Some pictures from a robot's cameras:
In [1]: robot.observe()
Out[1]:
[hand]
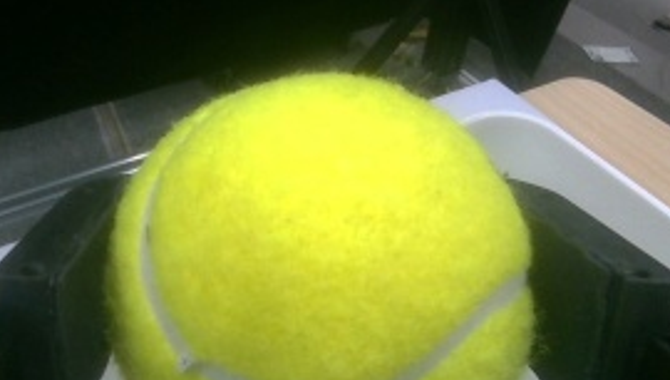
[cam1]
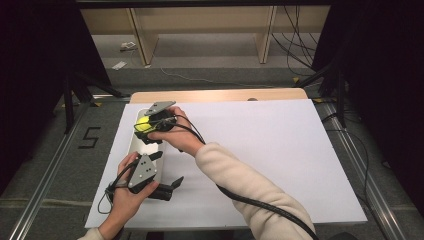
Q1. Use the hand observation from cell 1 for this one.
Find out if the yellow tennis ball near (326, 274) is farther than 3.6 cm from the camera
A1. yes

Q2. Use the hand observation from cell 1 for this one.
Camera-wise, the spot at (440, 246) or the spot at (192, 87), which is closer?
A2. the spot at (440, 246)

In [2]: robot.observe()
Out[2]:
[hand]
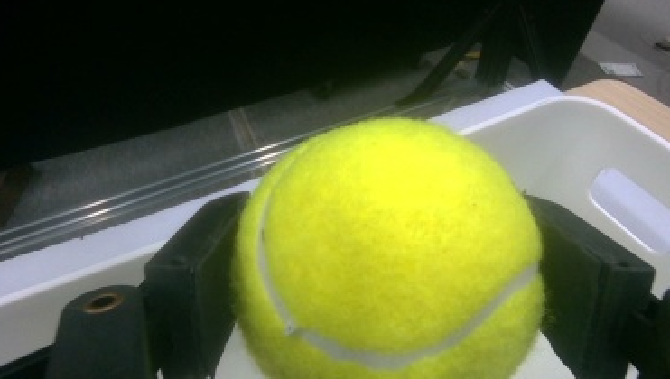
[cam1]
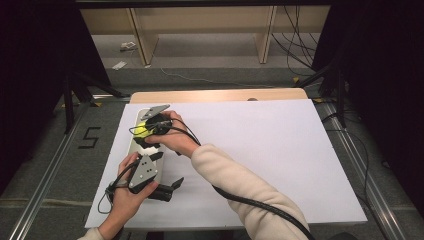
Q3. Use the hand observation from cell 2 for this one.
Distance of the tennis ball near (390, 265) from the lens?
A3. approximately 6.8 cm

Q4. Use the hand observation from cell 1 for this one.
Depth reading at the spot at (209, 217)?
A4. approximately 6.9 cm

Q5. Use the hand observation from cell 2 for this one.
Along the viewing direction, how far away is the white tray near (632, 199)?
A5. approximately 24.8 cm

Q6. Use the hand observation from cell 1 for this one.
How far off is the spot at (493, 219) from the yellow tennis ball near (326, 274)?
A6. approximately 2.8 cm

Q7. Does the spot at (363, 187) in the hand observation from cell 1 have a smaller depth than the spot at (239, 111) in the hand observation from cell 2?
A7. yes

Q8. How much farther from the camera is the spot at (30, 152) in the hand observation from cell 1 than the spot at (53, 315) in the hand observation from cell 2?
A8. 103.2 cm

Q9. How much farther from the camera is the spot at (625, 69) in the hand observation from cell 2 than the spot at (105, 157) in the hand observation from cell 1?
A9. 32.1 cm

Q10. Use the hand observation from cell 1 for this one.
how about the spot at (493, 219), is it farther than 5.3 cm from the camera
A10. yes

